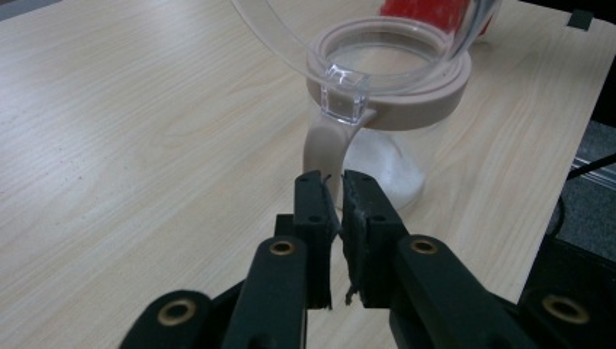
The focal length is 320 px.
Operator: Looking at this photo, what's the depth of pixel (234,279)? No need to be exact. Reply in plain English.
Robot: That's 18 cm.
Operator: Looking at this photo, what's the depth of pixel (497,172)? No need to be exact. Reply in plain English.
Robot: That's 22 cm.
Operator: Looking at this photo, what's the depth of pixel (464,138)? No need to be exact. Reply in plain English.
Robot: That's 24 cm.
Operator: Looking at this photo, what's the depth of pixel (95,156)? No need to be exact. Reply in plain English.
Robot: That's 24 cm.
Operator: Looking at this photo, what's the depth of pixel (423,131)? No need to be exact. Reply in plain English.
Robot: That's 16 cm.
Operator: Looking at this photo, what's the depth of pixel (497,255)? No need to be exact. Reply in plain English.
Robot: That's 18 cm.
Operator: How much distance separates the camera from pixel (340,149)? No need to be exact. Reply in plain English.
Robot: The camera is 11 cm from pixel (340,149).
Operator: Estimate, in the real 3D scene, the distance from pixel (234,279) to pixel (464,138). No need to be exact. Reply in plain English.
Robot: Estimated: 20 cm.
